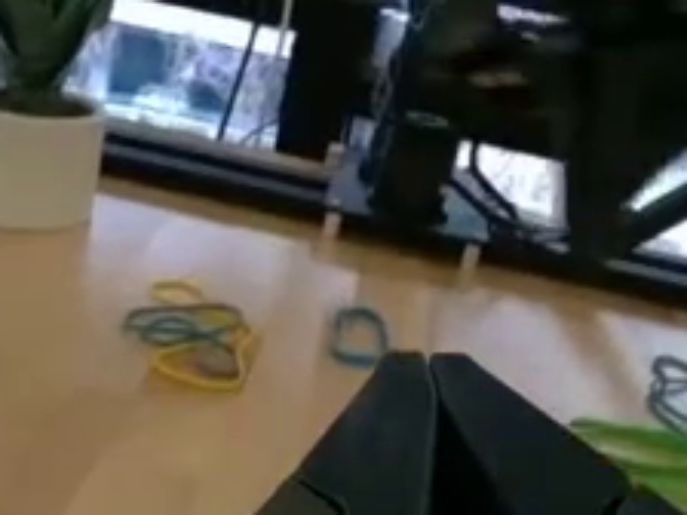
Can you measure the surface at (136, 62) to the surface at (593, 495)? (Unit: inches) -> 103.6 in
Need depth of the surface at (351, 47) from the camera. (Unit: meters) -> 1.090 m
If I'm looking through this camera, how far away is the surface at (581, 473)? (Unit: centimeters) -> 7.6 cm
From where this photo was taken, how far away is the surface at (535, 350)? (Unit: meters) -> 0.628 m
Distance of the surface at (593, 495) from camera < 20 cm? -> yep
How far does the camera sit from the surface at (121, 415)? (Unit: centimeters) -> 45.3 cm
